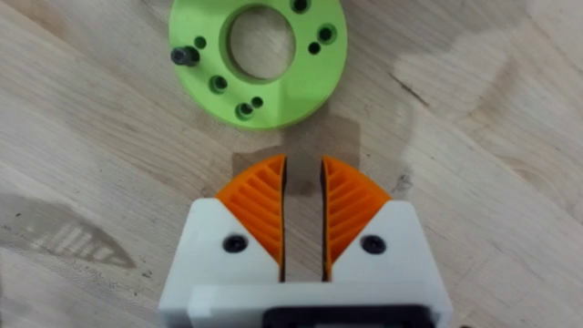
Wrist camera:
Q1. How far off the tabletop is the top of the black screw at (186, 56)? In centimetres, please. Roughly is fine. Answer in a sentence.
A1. The top of the black screw at (186, 56) is 3 cm above the tabletop.

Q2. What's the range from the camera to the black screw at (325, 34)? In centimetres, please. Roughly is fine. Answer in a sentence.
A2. Looking through the camera, the black screw at (325, 34) is about 17 cm away.

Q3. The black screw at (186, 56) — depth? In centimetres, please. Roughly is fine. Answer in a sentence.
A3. The distance from the camera to the black screw at (186, 56) comes out to 16 cm.

